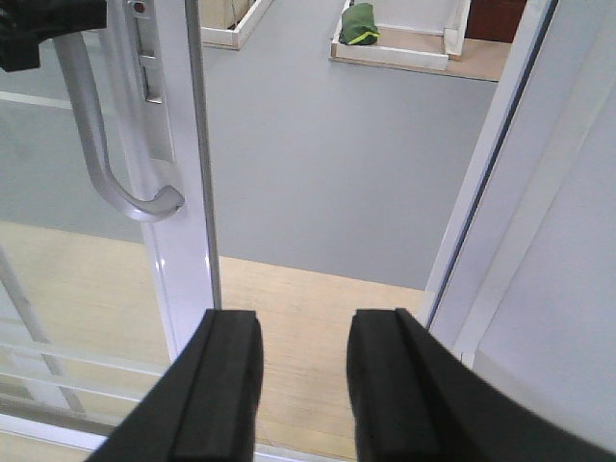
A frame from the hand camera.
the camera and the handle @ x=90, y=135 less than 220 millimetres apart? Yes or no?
No
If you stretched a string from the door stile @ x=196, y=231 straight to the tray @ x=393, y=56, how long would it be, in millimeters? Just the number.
2219
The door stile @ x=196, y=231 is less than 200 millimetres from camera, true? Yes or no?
No
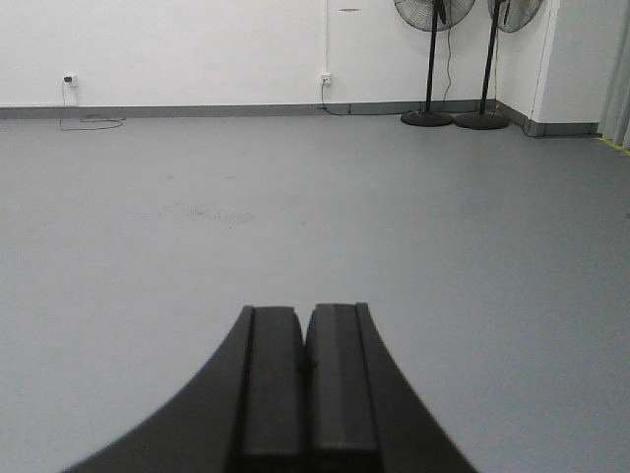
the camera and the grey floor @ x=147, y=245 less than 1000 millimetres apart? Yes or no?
No
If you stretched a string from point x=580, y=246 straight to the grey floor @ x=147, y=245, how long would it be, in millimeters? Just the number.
1719
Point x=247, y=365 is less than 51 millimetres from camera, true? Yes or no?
No
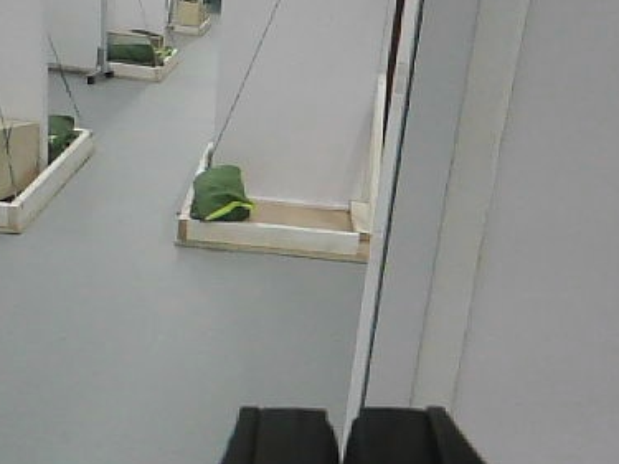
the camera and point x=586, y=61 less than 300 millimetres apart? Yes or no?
No
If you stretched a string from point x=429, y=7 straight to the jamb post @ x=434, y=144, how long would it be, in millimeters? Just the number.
79
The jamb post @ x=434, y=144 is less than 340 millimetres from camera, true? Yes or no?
No
